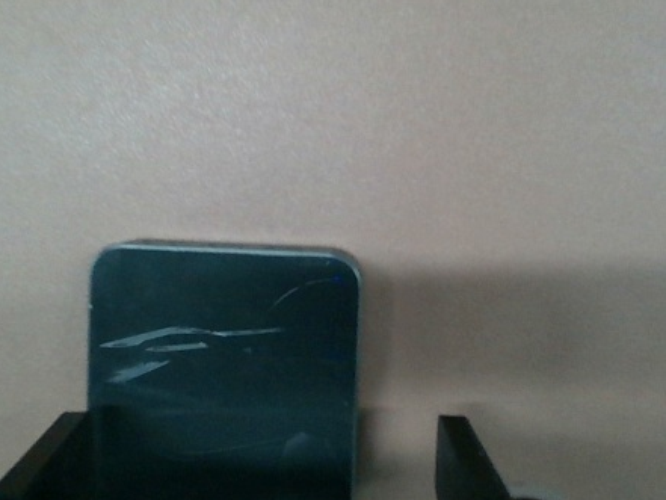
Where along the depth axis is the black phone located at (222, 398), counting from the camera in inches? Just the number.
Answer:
6.1
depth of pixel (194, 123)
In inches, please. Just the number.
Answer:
6.4
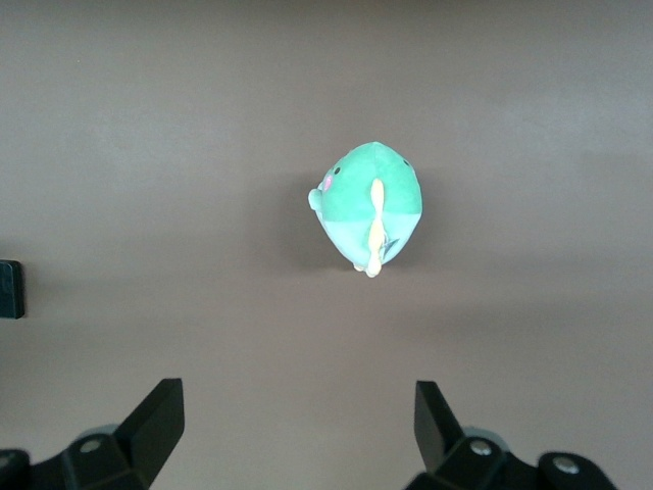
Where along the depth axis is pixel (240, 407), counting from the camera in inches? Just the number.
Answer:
23.6
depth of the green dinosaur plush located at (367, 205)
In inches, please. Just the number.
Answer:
14.6
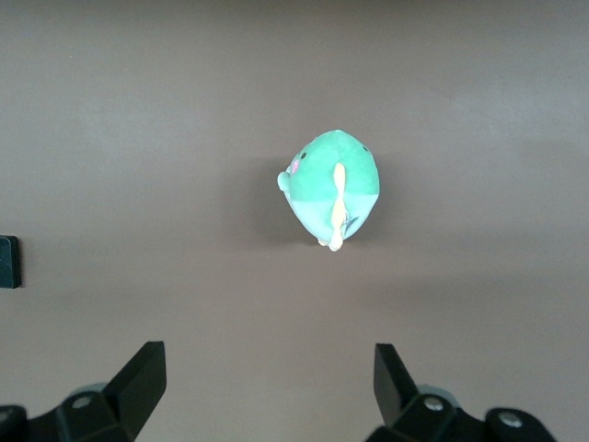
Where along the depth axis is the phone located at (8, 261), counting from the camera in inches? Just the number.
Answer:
22.0
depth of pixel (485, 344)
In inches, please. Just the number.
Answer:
23.2
